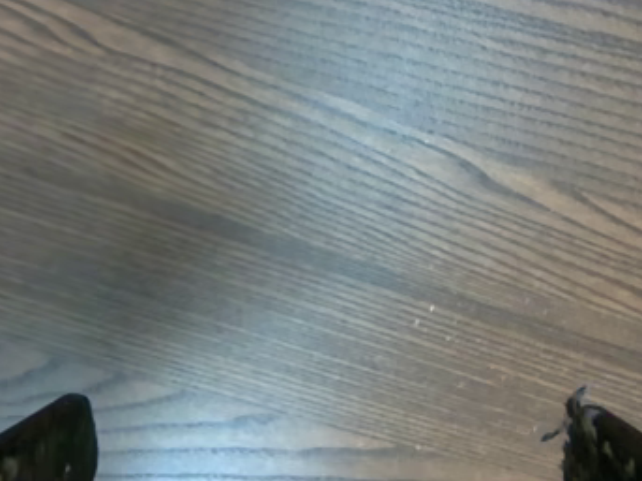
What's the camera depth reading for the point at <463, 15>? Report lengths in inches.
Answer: 11.4 in
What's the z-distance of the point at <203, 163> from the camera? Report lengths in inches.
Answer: 11.4 in
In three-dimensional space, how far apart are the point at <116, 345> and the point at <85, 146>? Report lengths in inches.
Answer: 3.8 in
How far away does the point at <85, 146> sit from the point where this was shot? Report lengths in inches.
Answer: 11.1 in
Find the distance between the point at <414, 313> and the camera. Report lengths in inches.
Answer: 12.6 in
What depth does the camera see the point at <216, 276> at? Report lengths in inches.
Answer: 11.9 in
